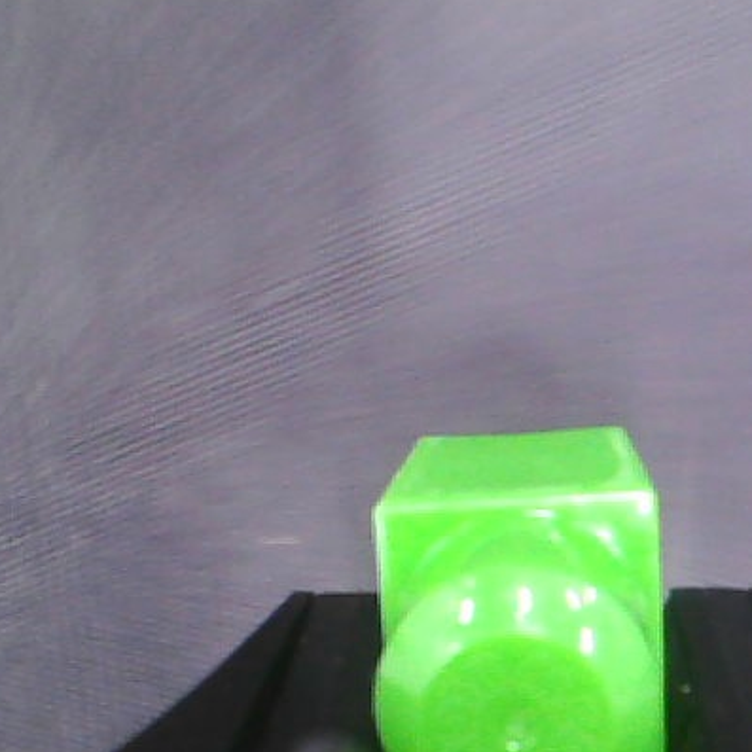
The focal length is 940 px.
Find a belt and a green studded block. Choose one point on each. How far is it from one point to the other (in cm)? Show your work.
Belt: at (501, 203), depth ≈ 17.0 cm
Green studded block: at (519, 525), depth ≈ 9.7 cm
Difference in the image plane ≈ 4.8 cm
Depth difference = 17.0 − 9.7 = 7.3 cm
Distance = √(difference in the image plane² + depth difference²) = √(4.8² + 7.3²) = 8.7 cm
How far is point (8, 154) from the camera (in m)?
0.17
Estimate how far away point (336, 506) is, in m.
0.17
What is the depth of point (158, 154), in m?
0.17
